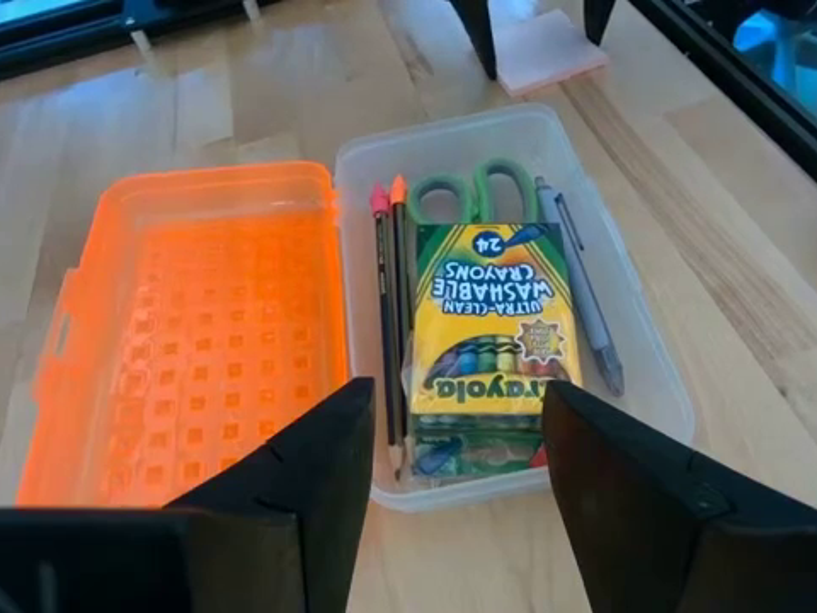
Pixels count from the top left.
The hand-frame displacement from the fingertips to the green-handled scissors is 1 inch to the right, 0 inches up and 9 inches forward.
The forward distance from the fingertips along the gripper's axis to the greyish pen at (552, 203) is 9 inches.
The distance separating the yellow-green crayon box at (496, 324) from the fingertips is 5 inches.
